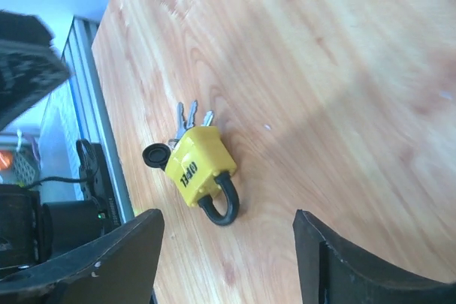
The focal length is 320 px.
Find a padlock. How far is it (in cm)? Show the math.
Pixel: (199, 164)
Opposite edges: (179, 141), (223, 225)
Span in pixels = √((223 - 179)² + (225 - 141)²) = 95 px
Physical span ≈ 6.3 cm
Depth = focal length × physical span / span in pixels = 320 × 6.3 / 95 = 21.2 cm
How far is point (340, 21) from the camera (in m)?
0.160
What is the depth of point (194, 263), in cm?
25.8
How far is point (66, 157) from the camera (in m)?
0.501
